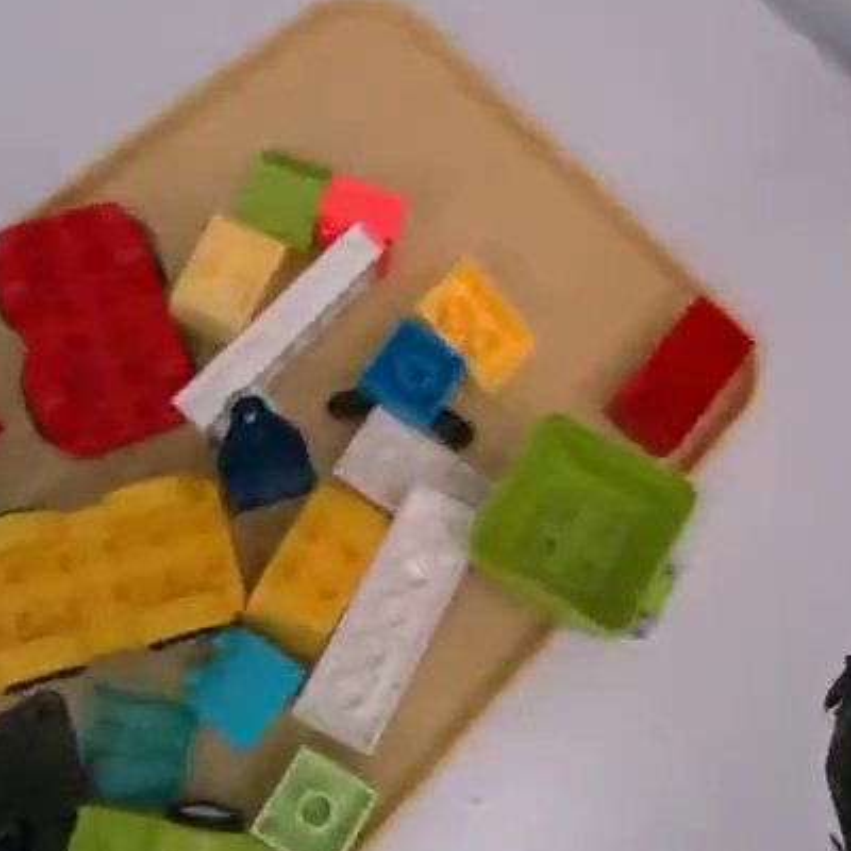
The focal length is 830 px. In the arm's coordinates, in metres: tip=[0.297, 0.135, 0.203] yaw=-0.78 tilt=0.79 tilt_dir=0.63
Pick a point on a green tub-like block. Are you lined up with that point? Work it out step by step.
Green tub-like block: pixel (577, 526)
Spot straight below the gripper: (356, 717)
Offset right in the image ≈ 0.080 m
Offset up in the image ≈ 0.068 m
Image right, in the arm's axes = (cos(yaw), sin(yaw)) = (cos(-0.78), sin(-0.78)) = (0.711, -0.703)
Image up, in the arm's axes = (-sin(yaw), cos(yaw)) = (0.703, 0.711)
Move = offset right × image right + offset up × image up = 0.080 × (0.711, -0.703) + 0.068 × (0.703, 0.711) = (0.105, -0.008) m
New position = tip + move = (0.297, 0.135) + (0.105, -0.008) = (0.402, 0.127) m
Length of the move = √(0.105² + (-0.008)²) = 0.105 m
Lined up (within 0.02 m)? 0.105 ≥ 0.02, so no
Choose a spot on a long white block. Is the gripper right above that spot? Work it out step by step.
Long white block: pixel (392, 628)
Spot straight below the gripper: (356, 717)
Offset right in the image ≈ 0.011 m
Offset up in the image ≈ 0.031 m
Image right, in the arm's axes = (cos(yaw), sin(yaw)) = (cos(-0.78), sin(-0.78)) = (0.711, -0.703)
Image up, in the arm's axes = (-sin(yaw), cos(yaw)) = (0.703, 0.711)
Move = offset right × image right + offset up × image up = 0.011 × (0.711, -0.703) + 0.031 × (0.703, 0.711) = (0.030, 0.014) m
New position = tip + move = (0.297, 0.135) + (0.030, 0.014) = (0.327, 0.149) m
Length of the move = √(0.030² + 0.014²) = 0.033 m
Lined up (within 0.02 m)? 0.033 ≥ 0.02, so no
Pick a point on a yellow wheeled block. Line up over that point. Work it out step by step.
Yellow wheeled block: pixel (103, 583)
Spot straight below the gripper: (356, 717)
Offset right in the image ≈ -0.090 m
Offset up in the image ≈ 0.044 m
Image right, in the arm's axes = (cos(yaw), sin(yaw)) = (cos(-0.78), sin(-0.78)) = (0.711, -0.703)
Image up, in the arm's axes = (-sin(yaw), cos(yaw)) = (0.703, 0.711)
Move = offset right × image right + offset up × image up = -0.090 × (0.711, -0.703) + 0.044 × (0.703, 0.711) = (-0.033, 0.095) m
New position = tip + move = (0.297, 0.135) + (-0.033, 0.095) = (0.264, 0.230) m
Length of the move = √((-0.033)² + 0.095²) = 0.101 m
Lined up to begin with (within 0.02 m)? 0.101 ≥ 0.02, so no
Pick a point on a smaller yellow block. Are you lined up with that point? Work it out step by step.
Smaller yellow block: pixel (318, 562)
Spot straight below the gripper: (356, 717)
Offset right in the image ≈ -0.017 m
Offset up in the image ≈ 0.054 m
Image right, in the arm's axes = (cos(yaw), sin(yaw)) = (cos(-0.78), sin(-0.78)) = (0.711, -0.703)
Image up, in the arm's axes = (-sin(yaw), cos(yaw)) = (0.703, 0.711)
Move = offset right × image right + offset up × image up = -0.017 × (0.711, -0.703) + 0.054 × (0.703, 0.711) = (0.026, 0.050) m
New position = tip + move = (0.297, 0.135) + (0.026, 0.050) = (0.323, 0.185) m
Length of the move = √(0.026² + 0.050²) = 0.056 m
Lined up (within 0.02 m)? 0.056 ≥ 0.02, so no
